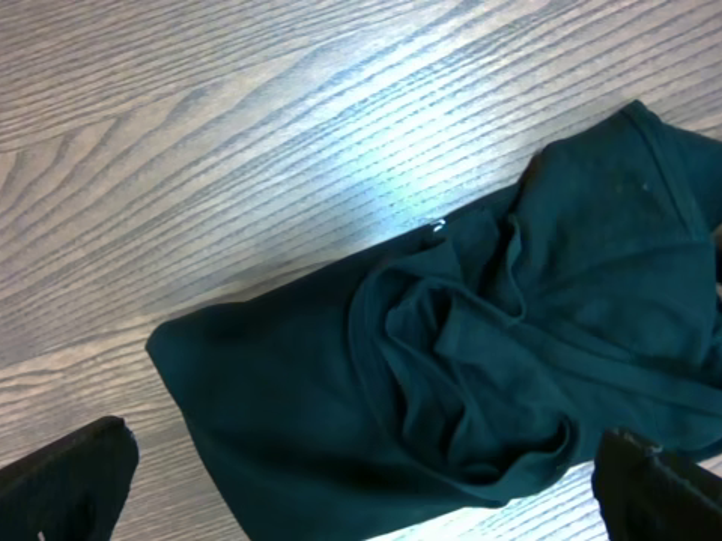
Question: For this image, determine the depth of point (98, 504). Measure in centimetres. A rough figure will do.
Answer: Looks like 8 centimetres.

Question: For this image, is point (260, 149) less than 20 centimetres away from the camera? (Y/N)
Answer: N

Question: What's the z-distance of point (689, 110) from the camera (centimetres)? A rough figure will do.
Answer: Maybe 31 centimetres.

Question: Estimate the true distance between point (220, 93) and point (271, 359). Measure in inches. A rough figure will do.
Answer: 6 inches or so.

